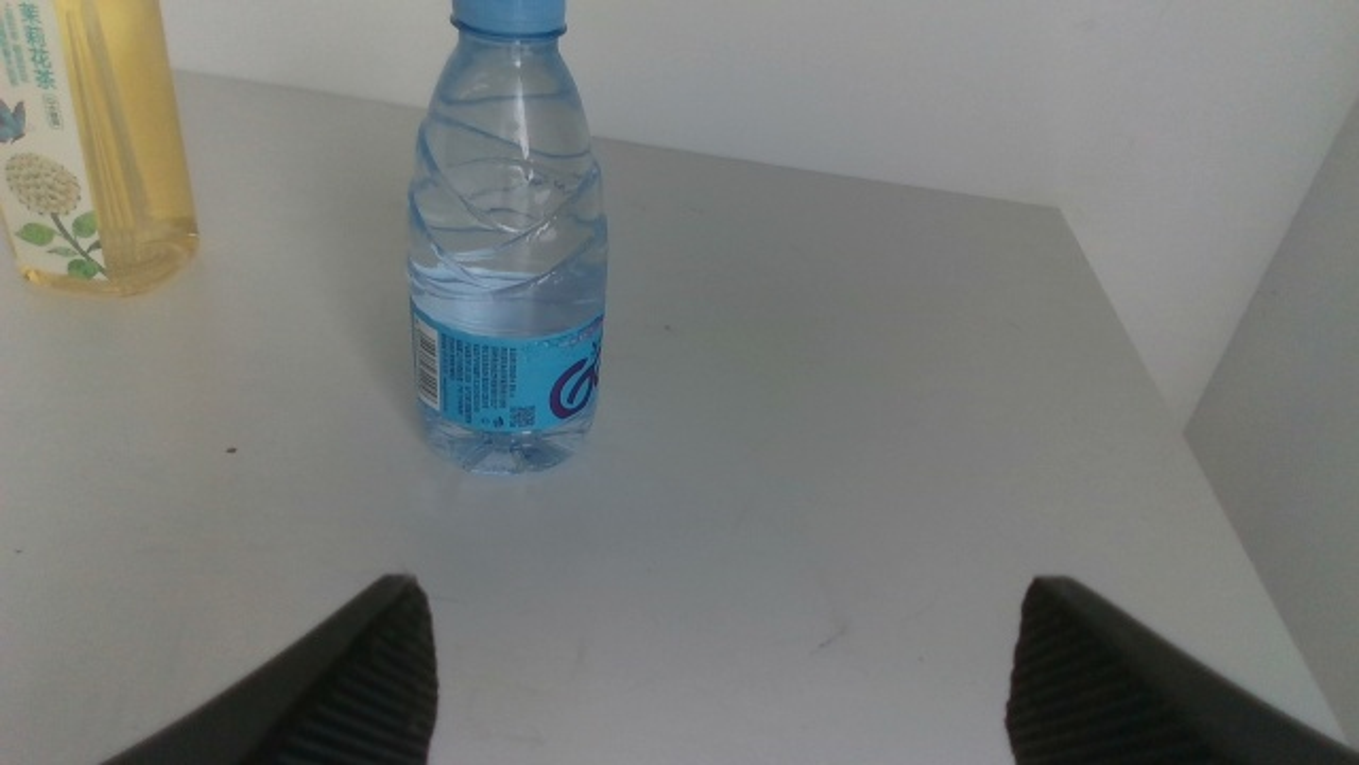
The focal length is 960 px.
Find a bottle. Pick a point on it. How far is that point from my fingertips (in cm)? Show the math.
Where the fingertips would meet: at (724, 646), depth: about 11.9 cm
Bottle: at (506, 264), depth: about 29.9 cm
Forward = object depth - fingertip depth = 29.9 - 11.9 = 18.0 cm
Right of the fingertips: about -5.7 cm
Down from the fingertips: about -7.0 cm
Straight-line distance = sqrt(forward^2 + right^2 + down^2) = sqrt(18.0^2 + (-5.7)^2 + (-7.0)^2) = 20.1 cm
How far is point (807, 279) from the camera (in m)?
0.514
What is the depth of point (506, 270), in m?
0.300
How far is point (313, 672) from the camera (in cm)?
9.0
